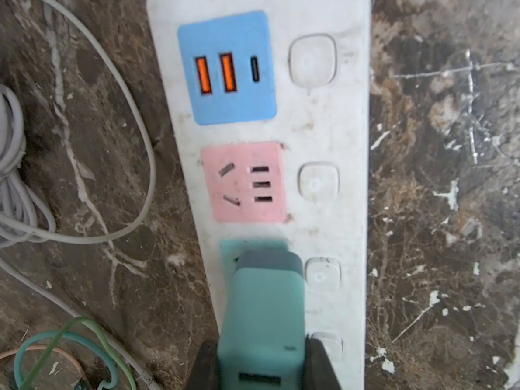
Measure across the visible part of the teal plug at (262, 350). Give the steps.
Actual size ≈ 2.4 cm
Opposite edges: (217, 350), (304, 350)
Size in pixels = 304 - 217 = 87 px
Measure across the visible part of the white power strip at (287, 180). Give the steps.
Actual size ≈ 7.6 cm
Opposite edges: (185, 179), (367, 182)
Size in pixels = sqrt((367 - 185)^2 + (182 - 179)^2) = 182 px
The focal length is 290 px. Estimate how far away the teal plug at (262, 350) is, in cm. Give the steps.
Distance = focal length * actual size / size in pixels = 290 * 2.4 / 87 = 8.0 cm
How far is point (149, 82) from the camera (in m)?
0.148
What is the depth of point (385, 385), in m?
0.191
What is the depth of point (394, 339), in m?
0.175
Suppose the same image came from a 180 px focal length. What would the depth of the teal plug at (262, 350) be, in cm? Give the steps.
Distance = focal length * actual size / size in pixels = 180 * 2.4 / 87 = 5.0 cm
